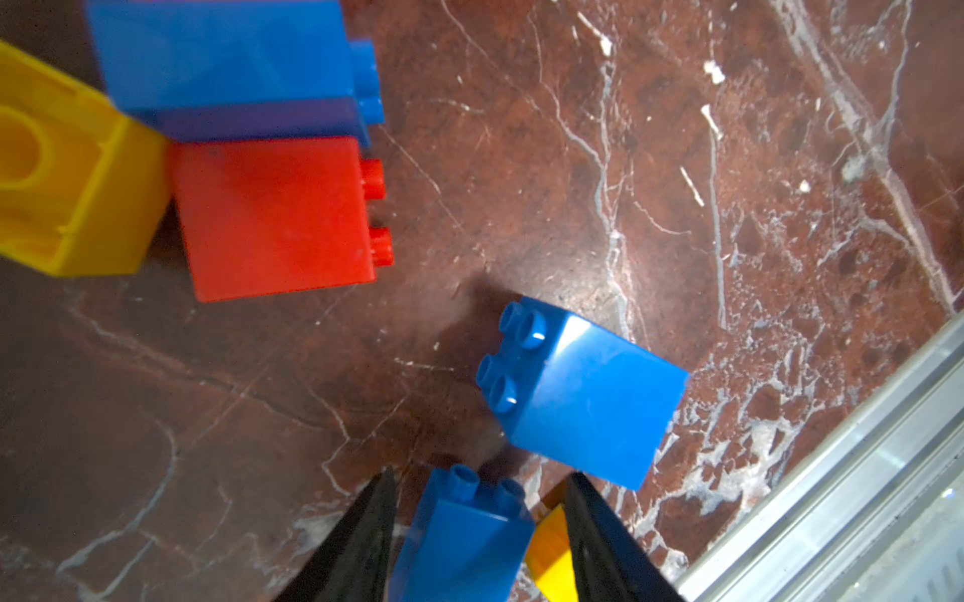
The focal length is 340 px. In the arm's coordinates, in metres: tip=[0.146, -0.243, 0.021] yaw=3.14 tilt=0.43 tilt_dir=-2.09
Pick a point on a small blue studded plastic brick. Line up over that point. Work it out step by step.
Small blue studded plastic brick: pixel (458, 533)
Going straight down, the gripper lands at: (474, 485)
Gap right in the image ≈ -0.006 m
Gap up in the image ≈ -0.010 m
Image right, in the arm's axes = (cos(yaw), sin(yaw)) = (cos(3.14), sin(3.14)) = (-1.000, 0.002)
Image up, in the arm's axes = (-sin(yaw), cos(yaw)) = (-0.002, -1.000)
Move = gap right × image right + gap up × image up = -0.006 × (-1.000, 0.002) + (-0.010) × (-0.002, -1.000) = (0.006, 0.010) m
Goal = tip + move = (0.146, -0.243) + (0.006, 0.010) = (0.152, -0.233) m
Distance to move = √(0.006² + 0.010²) = 0.012 m
Lined up already (within 0.02 m)? 0.012 < 0.02, so yes
